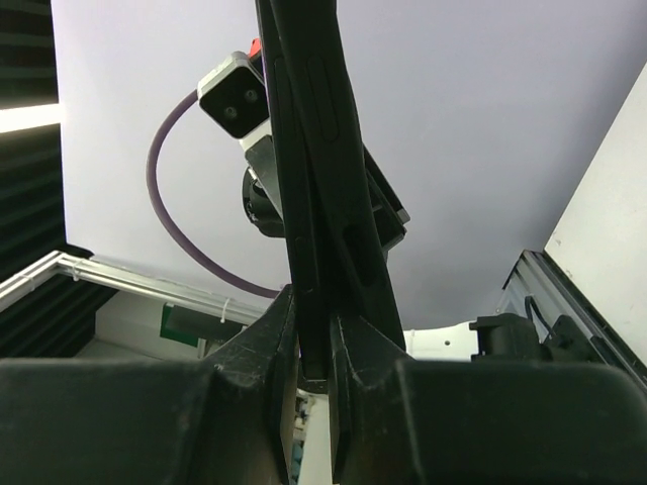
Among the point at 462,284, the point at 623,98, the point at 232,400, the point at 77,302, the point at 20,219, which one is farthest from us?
the point at 77,302

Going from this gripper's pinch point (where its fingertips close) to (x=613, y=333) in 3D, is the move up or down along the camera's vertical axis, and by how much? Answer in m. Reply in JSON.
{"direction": "down", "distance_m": 0.095}

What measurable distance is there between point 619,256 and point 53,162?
10.152 feet

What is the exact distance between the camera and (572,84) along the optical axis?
24.28 inches

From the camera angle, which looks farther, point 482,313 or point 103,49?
point 482,313

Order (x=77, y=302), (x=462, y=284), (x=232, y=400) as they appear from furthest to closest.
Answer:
1. (x=77, y=302)
2. (x=462, y=284)
3. (x=232, y=400)

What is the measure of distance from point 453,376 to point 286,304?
8.6cm

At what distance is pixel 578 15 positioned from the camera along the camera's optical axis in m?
0.579

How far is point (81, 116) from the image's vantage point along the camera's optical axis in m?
0.707

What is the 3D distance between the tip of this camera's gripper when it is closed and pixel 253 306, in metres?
0.726

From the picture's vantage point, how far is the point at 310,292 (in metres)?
0.111

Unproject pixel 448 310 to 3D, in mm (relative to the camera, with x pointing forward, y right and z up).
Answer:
(821, 262, -144)

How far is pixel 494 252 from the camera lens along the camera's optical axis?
0.753 metres

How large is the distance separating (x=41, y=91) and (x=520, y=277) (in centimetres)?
277.3

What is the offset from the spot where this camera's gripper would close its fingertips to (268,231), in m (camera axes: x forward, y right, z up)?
(0.235, -0.048, 0.028)

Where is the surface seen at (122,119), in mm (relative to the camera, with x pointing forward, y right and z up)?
(701, -352, 216)

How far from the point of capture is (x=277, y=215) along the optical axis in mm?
349

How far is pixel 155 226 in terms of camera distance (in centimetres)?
79.3

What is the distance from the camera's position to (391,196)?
0.846 ft

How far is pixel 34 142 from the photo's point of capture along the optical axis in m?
2.461

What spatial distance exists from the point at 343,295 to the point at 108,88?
730 millimetres

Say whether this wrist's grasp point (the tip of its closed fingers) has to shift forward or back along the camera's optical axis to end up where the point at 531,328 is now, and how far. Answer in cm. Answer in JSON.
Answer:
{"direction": "forward", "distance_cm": 33.1}

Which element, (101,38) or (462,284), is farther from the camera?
(462,284)

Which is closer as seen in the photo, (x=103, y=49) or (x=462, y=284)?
(x=103, y=49)

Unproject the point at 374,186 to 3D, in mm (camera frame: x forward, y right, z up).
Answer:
(244, 33, 34)

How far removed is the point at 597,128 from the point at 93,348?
12.221 ft

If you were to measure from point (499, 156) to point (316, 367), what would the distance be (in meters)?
0.664
